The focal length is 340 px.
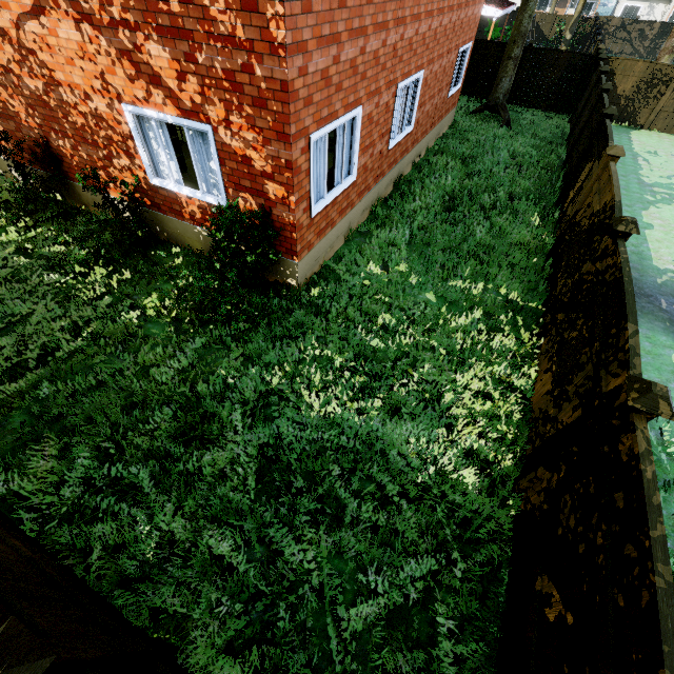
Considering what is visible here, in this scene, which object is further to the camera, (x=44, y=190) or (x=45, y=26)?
(x=44, y=190)

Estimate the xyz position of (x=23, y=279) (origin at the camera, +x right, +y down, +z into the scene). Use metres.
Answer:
(-6.36, -1.16, 6.84)

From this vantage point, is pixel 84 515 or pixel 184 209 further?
pixel 184 209

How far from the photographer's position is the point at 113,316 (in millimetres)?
6375

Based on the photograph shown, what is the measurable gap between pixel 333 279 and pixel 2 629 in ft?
21.4

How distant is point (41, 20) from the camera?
5598mm

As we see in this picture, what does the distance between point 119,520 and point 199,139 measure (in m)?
5.97

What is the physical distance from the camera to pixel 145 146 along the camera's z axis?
6.50 metres

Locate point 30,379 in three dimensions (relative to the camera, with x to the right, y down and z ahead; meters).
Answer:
(-4.86, 0.68, 5.34)

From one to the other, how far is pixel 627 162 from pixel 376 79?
12230 mm

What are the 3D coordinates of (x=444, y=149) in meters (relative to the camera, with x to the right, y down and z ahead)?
(4.03, -7.02, 12.59)

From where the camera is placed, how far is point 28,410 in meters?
5.11

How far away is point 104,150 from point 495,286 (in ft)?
28.9

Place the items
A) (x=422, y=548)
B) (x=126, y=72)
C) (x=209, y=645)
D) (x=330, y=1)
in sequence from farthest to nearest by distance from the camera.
(x=126, y=72) → (x=330, y=1) → (x=422, y=548) → (x=209, y=645)

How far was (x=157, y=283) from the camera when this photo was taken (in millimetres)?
7094

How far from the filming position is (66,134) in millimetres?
7242

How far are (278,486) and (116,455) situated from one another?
2.33 meters

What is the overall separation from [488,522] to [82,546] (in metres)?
4.96

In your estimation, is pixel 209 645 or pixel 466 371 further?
pixel 466 371

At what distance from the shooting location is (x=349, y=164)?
741cm

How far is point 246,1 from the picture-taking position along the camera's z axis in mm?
4047

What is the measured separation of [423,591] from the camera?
383 centimetres

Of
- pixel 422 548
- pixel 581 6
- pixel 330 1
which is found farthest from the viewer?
pixel 581 6
